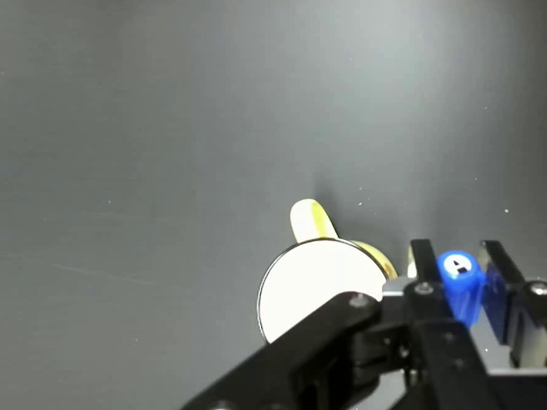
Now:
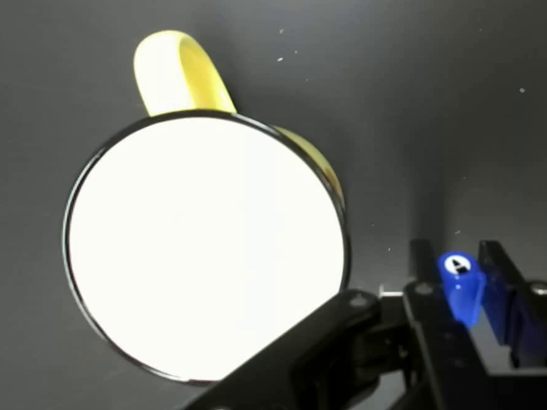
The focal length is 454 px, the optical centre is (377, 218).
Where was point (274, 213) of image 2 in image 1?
[356, 286]
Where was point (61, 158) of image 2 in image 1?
[239, 266]
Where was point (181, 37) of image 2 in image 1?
[312, 201]
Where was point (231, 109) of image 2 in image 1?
[334, 235]
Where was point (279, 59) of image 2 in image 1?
[359, 204]
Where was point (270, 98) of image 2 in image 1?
[354, 225]
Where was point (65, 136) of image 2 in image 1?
[242, 253]
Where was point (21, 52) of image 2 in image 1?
[224, 210]
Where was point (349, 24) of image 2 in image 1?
[398, 181]
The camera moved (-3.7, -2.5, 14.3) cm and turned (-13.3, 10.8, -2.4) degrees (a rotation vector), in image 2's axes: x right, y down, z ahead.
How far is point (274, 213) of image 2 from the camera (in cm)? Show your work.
Same point in image 1: (356, 286)
Lens distortion: small
With the camera's turn undone = (356, 286) rotated by (13.3, -10.8, 2.4) degrees = (268, 177)
Parallax in y = 177 - 213 = -36 px
Pixels from centre = 177 - 218 = -41 px
Depth = (focal length · move down - pixels from centre · move ahead) / parallax = (454 · (-2.5) - (-41) · 14.3) / (-36) = (-1135 - (-586.3)) / (-36) = -548.7 / (-36) = 15.2 cm
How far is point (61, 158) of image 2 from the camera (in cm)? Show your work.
Same point in image 1: (239, 266)
Lens distortion: small
With the camera's turn undone = (239, 266) rotated by (13.3, -10.8, 2.4) degrees = (138, 151)
Parallax in x = 138 - 61 = 77 px
Pixels from centre = 138 - 377 = -239 px
Depth = (focal length · move right - pixels from centre · move ahead) / parallax = (454 · (-3.7) - (-239) · 14.3) / 77 = (-1679.8 - (-3417.7)) / 77 = 1737.9 / 77 = 22.6 cm
